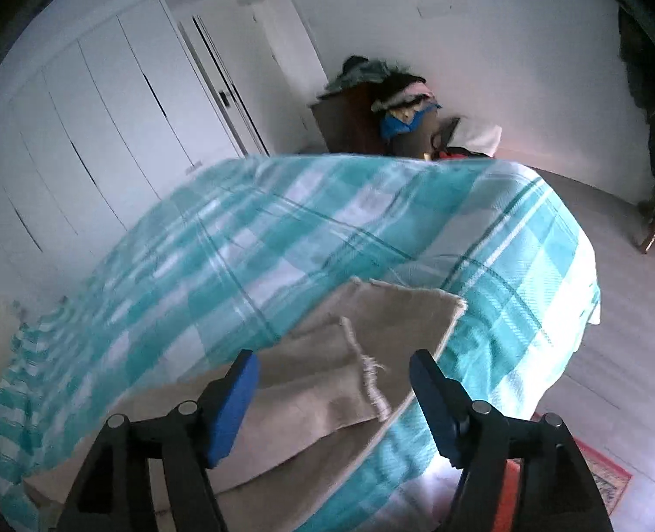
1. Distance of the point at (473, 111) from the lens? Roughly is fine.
1.2 meters.
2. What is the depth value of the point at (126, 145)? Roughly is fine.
1.5 meters.
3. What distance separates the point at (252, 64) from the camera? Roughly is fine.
2.1 meters.
